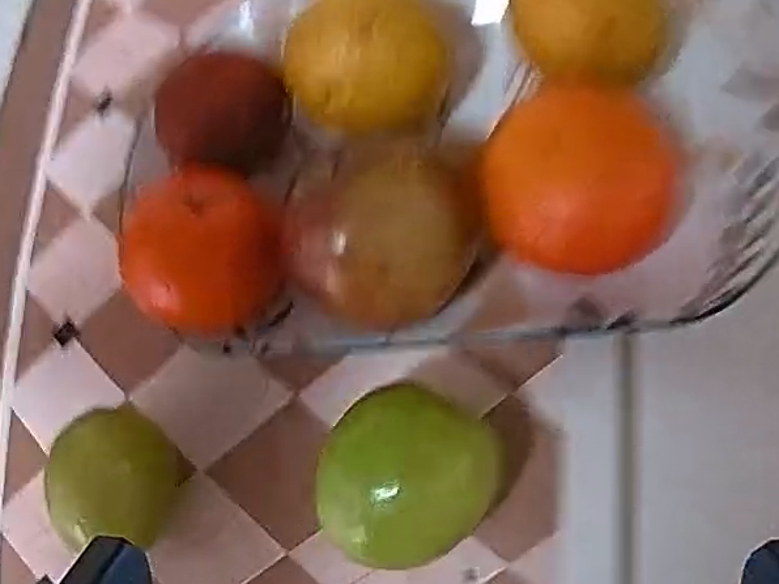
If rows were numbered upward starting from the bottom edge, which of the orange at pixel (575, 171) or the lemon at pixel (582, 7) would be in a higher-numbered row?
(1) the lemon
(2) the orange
1
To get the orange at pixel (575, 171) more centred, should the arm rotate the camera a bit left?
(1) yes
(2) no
2
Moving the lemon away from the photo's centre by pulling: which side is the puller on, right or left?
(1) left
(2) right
2
